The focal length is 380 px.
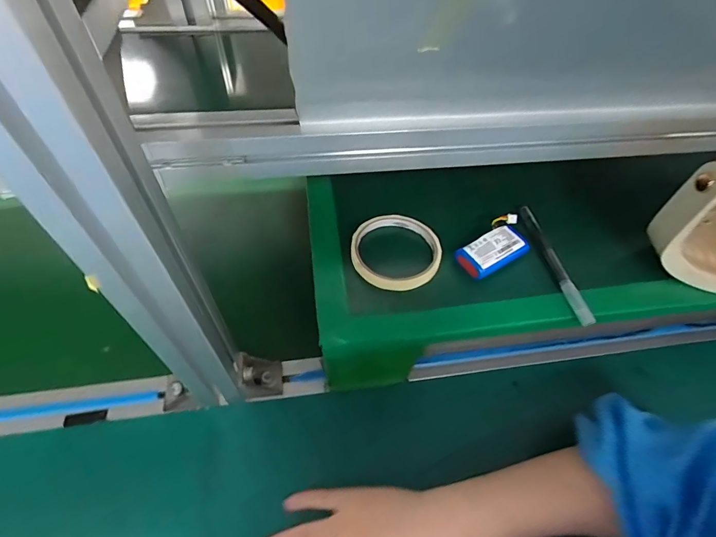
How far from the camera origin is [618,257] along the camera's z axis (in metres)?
0.424

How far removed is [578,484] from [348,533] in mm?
190

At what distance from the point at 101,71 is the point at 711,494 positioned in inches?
17.22

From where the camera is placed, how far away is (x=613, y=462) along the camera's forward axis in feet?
1.001

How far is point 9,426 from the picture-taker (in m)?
0.368

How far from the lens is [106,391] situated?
0.395 metres

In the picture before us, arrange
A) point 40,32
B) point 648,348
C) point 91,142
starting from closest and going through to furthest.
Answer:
point 40,32, point 91,142, point 648,348

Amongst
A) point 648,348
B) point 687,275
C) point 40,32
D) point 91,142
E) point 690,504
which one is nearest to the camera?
point 40,32

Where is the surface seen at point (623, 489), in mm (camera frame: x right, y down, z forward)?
(203, 170, 295)

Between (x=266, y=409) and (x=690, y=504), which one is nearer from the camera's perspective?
(x=690, y=504)

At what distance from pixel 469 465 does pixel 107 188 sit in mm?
378

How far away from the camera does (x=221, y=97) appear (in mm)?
462

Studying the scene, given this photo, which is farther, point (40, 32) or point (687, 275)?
point (687, 275)

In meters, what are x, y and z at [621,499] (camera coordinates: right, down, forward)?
(0.201, 0.177, 0.295)

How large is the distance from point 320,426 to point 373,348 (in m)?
0.117

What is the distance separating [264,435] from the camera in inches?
15.29

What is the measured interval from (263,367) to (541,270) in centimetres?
30.5

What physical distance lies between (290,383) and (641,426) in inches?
12.61

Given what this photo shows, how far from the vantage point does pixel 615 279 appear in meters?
0.454

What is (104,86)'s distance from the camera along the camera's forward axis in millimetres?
160

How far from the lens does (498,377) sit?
1.388 ft

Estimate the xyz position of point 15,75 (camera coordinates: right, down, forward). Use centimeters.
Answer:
(-10.9, -6.2, 12.3)

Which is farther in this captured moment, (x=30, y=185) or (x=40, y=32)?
(x=30, y=185)
